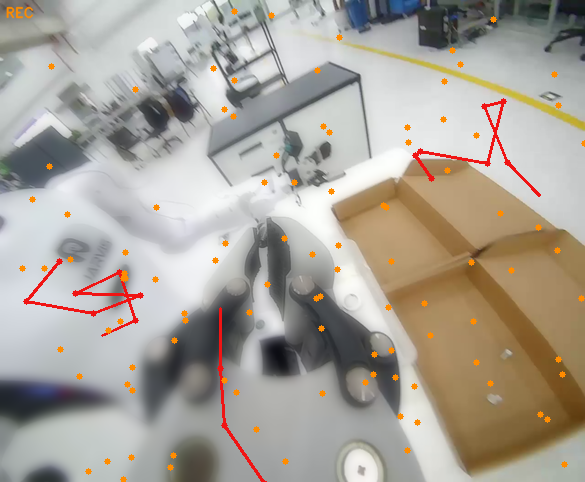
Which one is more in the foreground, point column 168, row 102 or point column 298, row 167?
point column 298, row 167
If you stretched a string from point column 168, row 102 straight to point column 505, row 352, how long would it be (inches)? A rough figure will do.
152
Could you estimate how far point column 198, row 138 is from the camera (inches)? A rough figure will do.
133
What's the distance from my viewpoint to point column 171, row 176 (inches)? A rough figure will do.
117
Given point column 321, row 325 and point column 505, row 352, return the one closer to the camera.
point column 321, row 325
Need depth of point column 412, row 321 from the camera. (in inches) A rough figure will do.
19
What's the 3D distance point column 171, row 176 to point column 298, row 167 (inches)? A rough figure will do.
115
